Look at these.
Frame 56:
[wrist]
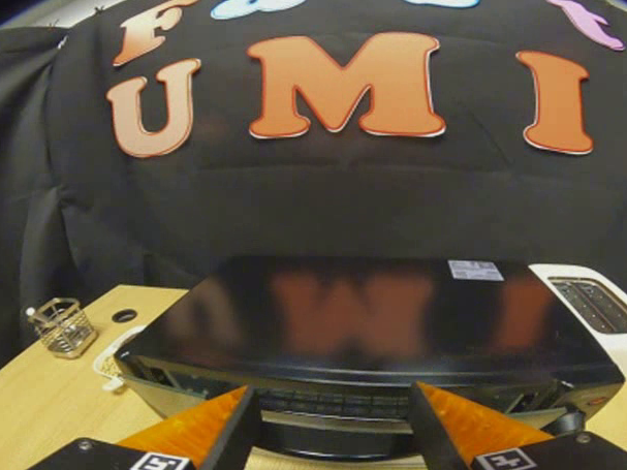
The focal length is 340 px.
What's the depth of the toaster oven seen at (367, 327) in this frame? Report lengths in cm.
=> 26.7cm
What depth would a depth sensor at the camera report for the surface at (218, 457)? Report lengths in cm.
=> 8.0cm
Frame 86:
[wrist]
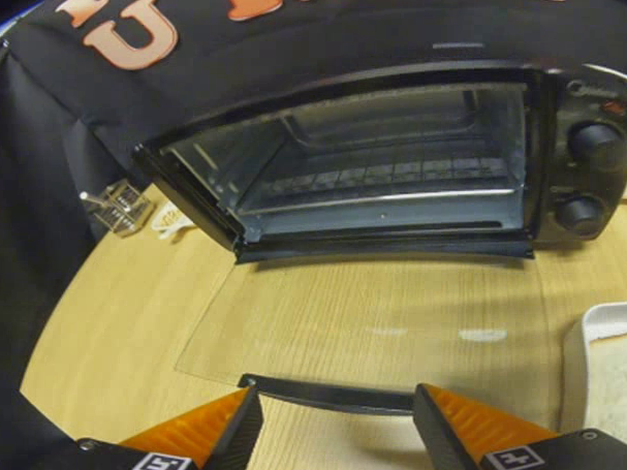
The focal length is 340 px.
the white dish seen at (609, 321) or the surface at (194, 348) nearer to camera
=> The white dish seen at (609, 321)
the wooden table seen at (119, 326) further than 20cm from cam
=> Yes
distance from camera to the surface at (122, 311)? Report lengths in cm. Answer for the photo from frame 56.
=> 72.4cm
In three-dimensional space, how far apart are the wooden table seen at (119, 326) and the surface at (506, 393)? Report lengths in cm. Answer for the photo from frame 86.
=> 54.5cm
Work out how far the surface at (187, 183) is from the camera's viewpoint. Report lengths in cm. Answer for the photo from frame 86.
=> 31.3cm
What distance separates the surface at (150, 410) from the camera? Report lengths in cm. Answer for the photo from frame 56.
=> 39.8cm
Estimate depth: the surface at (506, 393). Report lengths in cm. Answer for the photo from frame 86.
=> 18.9cm
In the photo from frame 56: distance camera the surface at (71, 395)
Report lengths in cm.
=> 42.4cm
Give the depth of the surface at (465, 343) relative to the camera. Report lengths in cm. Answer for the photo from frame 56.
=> 23.4cm
